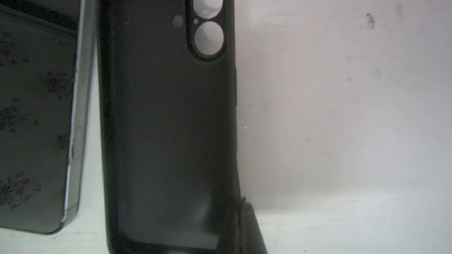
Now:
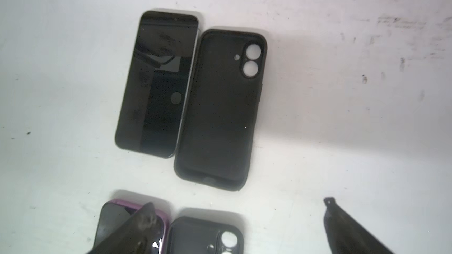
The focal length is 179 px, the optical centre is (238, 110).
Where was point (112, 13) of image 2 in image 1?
out of view
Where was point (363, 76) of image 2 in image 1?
[367, 15]
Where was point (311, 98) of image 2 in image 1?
[287, 68]
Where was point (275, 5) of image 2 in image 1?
out of view
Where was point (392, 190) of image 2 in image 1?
[419, 190]
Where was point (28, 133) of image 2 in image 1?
out of view
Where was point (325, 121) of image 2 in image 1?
[314, 103]
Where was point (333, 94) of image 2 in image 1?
[322, 56]
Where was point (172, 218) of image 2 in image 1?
out of view
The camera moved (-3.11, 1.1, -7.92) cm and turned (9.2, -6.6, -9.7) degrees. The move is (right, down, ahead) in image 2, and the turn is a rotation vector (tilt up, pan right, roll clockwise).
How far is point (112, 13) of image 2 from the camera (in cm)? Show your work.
In image 1: out of view, so can't triangulate
Depth ~ 21.8 cm
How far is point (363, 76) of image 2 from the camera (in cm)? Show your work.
In image 1: (367, 15)
Lens distortion: small, but non-square pixels can throw off triangulation
Depth ~ 18.1 cm
